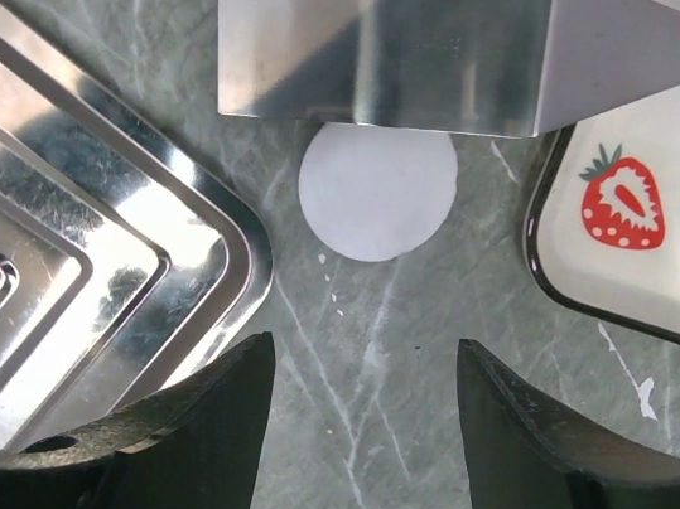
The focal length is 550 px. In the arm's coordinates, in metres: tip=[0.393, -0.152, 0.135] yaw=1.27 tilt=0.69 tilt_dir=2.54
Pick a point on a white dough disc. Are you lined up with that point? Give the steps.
White dough disc: at (379, 171)
Where the gripper would land if lowered straight down: (315, 265)
Offset right in the picture ≈ 0.030 m
Offset up in the picture ≈ 0.045 m
Picture right, in the arm's axes = (cos(yaw), sin(yaw)) = (cos(1.27), sin(1.27)) = (0.296, 0.955)
Picture up, in the arm's axes = (-sin(yaw), cos(yaw)) = (-0.955, 0.296)
Move = offset right · picture right + offset up · picture up = 0.030 · (0.296, 0.955) + 0.045 · (-0.955, 0.296) = (-0.034, 0.042) m
Goal = tip + move = (0.393, -0.152) + (-0.034, 0.042) = (0.359, -0.110) m
Length of the move = √((-0.034)² + 0.042²) = 0.054 m
Lined up (within 0.02 m)? 0.054 ≥ 0.02, so no
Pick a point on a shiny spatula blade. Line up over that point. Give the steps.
Shiny spatula blade: at (464, 56)
Where the gripper would land if lowered straight down: (315, 265)
Offset right in the picture ≈ 0.053 m
Offset up in the picture ≈ 0.091 m
Picture right, in the arm's axes = (cos(yaw), sin(yaw)) = (cos(1.27), sin(1.27)) = (0.296, 0.955)
Picture up, in the arm's axes = (-sin(yaw), cos(yaw)) = (-0.955, 0.296)
Move = offset right · picture right + offset up · picture up = 0.053 · (0.296, 0.955) + 0.091 · (-0.955, 0.296) = (-0.071, 0.078) m
Goal = tip + move = (0.393, -0.152) + (-0.071, 0.078) = (0.322, -0.074) m
Length of the move = √((-0.071)² + 0.078²) = 0.105 m
Lined up already (within 0.02 m)? 0.105 ≥ 0.02, so no
